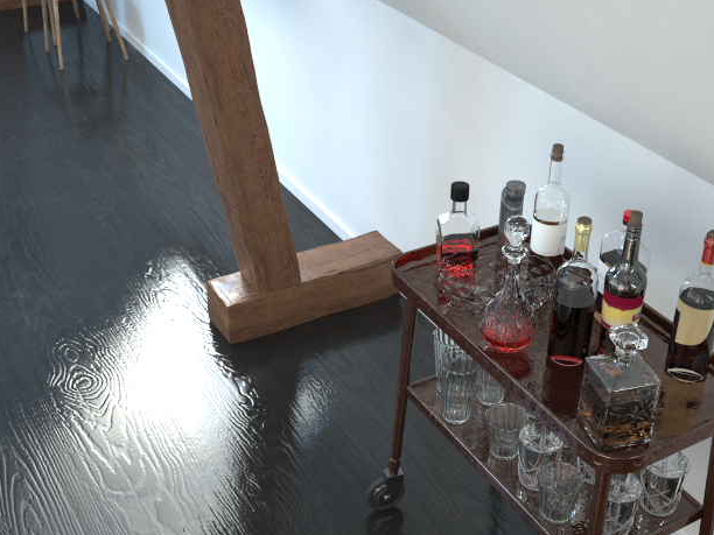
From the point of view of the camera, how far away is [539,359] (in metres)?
1.99

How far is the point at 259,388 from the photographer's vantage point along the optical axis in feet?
10.0

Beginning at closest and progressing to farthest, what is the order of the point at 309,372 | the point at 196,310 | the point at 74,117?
the point at 309,372 → the point at 196,310 → the point at 74,117

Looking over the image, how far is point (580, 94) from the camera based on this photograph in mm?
2282

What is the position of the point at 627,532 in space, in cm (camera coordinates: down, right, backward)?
(52, 53, -199)

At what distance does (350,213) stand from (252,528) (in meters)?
1.40

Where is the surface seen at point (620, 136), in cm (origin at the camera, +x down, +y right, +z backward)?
(-29, 59, -231)

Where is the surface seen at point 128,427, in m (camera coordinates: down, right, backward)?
(0.45, -0.63, -2.91)

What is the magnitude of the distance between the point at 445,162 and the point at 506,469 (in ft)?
3.66

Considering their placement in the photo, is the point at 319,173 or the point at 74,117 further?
the point at 74,117

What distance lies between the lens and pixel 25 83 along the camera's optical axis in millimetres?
5036

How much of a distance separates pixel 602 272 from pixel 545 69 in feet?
1.78

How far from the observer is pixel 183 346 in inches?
127

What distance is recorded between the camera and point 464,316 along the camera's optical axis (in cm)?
212

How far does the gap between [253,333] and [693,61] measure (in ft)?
6.32

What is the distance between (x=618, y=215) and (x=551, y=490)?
69cm

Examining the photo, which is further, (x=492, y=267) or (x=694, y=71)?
(x=492, y=267)

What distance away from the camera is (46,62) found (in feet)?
17.3

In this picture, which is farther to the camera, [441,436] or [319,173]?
[319,173]

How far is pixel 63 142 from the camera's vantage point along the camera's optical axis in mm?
4476

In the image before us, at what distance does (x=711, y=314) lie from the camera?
184cm

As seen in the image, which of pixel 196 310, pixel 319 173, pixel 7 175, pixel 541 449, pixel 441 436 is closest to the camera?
pixel 541 449

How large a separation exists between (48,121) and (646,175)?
10.3 feet
